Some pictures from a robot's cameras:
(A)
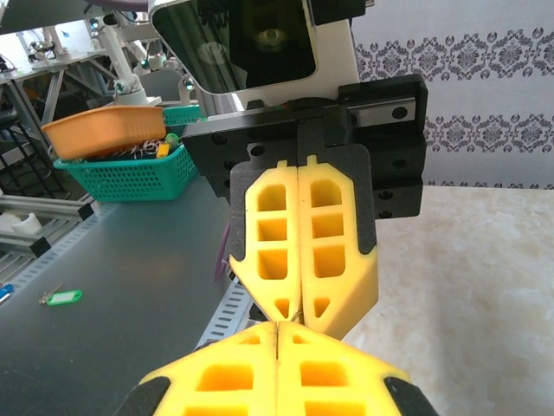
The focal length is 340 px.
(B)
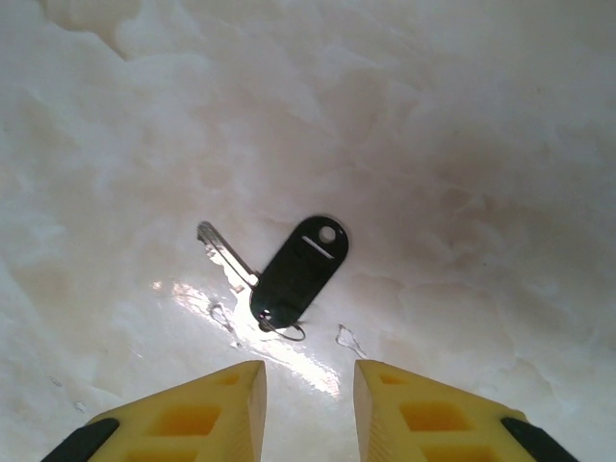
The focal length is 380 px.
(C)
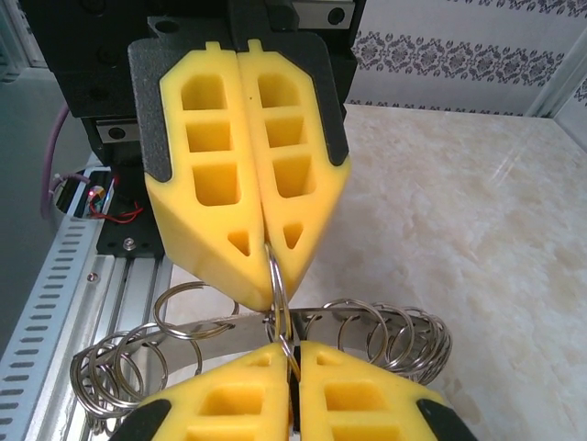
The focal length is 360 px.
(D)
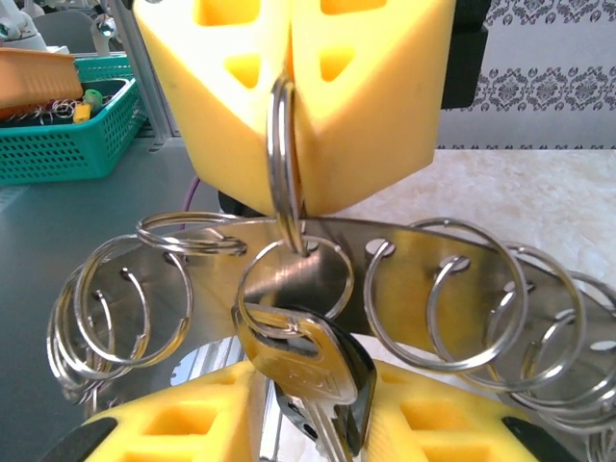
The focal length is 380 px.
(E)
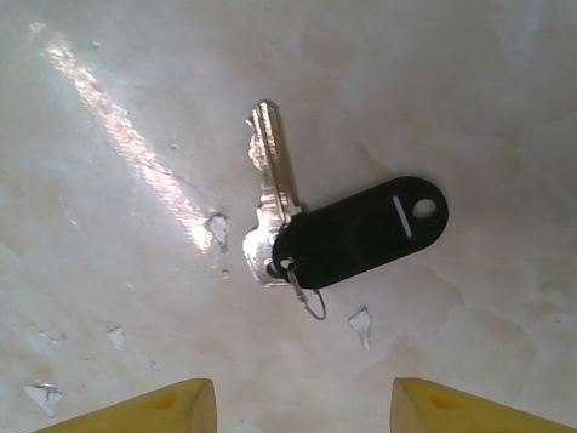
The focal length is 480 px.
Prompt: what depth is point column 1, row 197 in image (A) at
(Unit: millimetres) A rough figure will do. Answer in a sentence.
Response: Along the camera's viewing axis, point column 1, row 197 in image (A) is 781 millimetres out.

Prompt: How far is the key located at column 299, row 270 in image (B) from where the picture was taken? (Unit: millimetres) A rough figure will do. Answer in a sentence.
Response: The estimated depth of the key located at column 299, row 270 in image (B) from the camera is 146 millimetres.

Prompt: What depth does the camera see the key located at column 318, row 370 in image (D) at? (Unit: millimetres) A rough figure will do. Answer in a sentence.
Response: From where the picture was taken, the key located at column 318, row 370 in image (D) is about 70 millimetres away.

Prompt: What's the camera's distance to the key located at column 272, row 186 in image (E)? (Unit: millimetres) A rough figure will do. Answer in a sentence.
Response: Relative to the camera, the key located at column 272, row 186 in image (E) sits at a depth of 126 millimetres.

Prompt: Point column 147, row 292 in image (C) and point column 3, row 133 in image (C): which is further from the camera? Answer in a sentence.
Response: Of point column 147, row 292 in image (C) and point column 3, row 133 in image (C), the more distant from the viewpoint is point column 3, row 133 in image (C).

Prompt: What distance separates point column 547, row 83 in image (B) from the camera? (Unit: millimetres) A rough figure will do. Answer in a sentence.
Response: The camera sees point column 547, row 83 in image (B) at a depth of 126 millimetres.

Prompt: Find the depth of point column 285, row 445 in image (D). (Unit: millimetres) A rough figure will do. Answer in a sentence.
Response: Point column 285, row 445 in image (D) has a depth from the camera of 295 millimetres.

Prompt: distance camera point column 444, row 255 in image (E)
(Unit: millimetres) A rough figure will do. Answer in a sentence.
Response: Measured from the camera, point column 444, row 255 in image (E) is 132 millimetres away.

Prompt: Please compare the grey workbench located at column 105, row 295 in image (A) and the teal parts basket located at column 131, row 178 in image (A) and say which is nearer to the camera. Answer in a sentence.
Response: When the grey workbench located at column 105, row 295 in image (A) and the teal parts basket located at column 131, row 178 in image (A) are compared by distance to the camera, the closer is the grey workbench.

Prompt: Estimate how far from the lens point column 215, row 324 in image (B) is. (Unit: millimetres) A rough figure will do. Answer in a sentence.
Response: The camera is separated from point column 215, row 324 in image (B) by 154 millimetres.

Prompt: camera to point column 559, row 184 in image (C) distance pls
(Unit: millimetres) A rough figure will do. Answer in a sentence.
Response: The photo places point column 559, row 184 in image (C) at a depth of 584 millimetres.

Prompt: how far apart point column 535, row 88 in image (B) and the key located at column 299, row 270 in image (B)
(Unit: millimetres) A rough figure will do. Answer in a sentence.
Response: Taking depth into account, point column 535, row 88 in image (B) and the key located at column 299, row 270 in image (B) are 104 millimetres apart.

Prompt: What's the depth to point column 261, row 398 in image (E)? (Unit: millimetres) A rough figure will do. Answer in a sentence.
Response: The distance between the lens and point column 261, row 398 in image (E) is 162 millimetres.

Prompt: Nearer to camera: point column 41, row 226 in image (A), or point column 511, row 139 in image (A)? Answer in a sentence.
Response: When point column 41, row 226 in image (A) and point column 511, row 139 in image (A) are compared by distance to the camera, the closer is point column 511, row 139 in image (A).

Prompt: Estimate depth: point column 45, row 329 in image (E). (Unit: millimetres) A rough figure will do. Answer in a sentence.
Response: The camera is separated from point column 45, row 329 in image (E) by 154 millimetres.

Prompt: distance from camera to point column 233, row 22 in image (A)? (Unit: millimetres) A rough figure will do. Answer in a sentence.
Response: From the lens, point column 233, row 22 in image (A) is about 101 millimetres away.

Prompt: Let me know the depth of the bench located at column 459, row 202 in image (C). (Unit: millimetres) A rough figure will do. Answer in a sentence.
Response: The bench located at column 459, row 202 in image (C) lies at roughly 520 millimetres from the camera.

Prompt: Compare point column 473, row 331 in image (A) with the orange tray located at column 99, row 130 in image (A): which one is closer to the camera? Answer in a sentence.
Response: Between point column 473, row 331 in image (A) and the orange tray located at column 99, row 130 in image (A), the lens is nearest to point column 473, row 331 in image (A).

